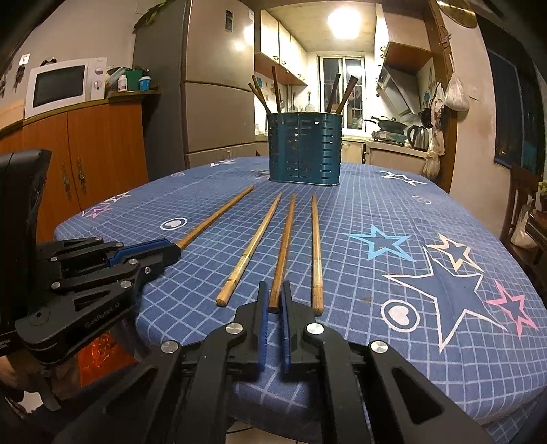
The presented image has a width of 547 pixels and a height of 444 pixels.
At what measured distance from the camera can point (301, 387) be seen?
0.075 metres

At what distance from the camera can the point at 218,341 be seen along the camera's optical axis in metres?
0.071

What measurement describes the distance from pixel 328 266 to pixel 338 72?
3742mm

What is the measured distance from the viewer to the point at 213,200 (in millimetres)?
321

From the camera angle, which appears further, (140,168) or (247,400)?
(140,168)

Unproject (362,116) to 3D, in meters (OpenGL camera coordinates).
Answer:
(1.466, 1.886, -2.809)

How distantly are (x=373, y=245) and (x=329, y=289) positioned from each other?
0.269 ft

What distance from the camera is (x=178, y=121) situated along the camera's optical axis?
79.8 centimetres

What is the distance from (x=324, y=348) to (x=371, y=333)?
52mm

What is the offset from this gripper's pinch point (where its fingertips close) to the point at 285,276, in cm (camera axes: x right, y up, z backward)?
(0.8, 0.5, -2.1)

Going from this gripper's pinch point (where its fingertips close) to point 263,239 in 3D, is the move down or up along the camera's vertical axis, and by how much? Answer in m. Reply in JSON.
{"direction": "up", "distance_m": 0.030}

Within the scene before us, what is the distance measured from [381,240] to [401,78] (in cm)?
223.9

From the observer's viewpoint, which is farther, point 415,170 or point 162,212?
point 415,170

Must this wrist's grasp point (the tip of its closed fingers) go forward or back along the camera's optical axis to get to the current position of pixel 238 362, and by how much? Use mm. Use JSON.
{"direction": "back", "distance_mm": 64}

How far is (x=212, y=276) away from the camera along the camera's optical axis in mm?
151

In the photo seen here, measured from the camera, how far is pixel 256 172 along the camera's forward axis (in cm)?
50.0

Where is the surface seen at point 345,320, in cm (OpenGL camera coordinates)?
(4.2, -5.1, -11.0)

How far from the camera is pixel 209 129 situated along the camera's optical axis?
906mm

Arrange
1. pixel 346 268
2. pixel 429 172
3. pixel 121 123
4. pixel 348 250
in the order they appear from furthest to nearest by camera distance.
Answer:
pixel 429 172
pixel 121 123
pixel 348 250
pixel 346 268

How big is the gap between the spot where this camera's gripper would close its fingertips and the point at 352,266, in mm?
70

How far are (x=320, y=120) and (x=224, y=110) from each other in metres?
0.829

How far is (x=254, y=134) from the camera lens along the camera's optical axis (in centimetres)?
124.2

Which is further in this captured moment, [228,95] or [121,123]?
[228,95]

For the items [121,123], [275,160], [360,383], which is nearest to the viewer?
[360,383]

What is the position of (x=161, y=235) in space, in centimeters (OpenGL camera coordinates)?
(-12.4, -0.3, -21.5)

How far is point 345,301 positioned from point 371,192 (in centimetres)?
29.3

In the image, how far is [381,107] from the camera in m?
2.507
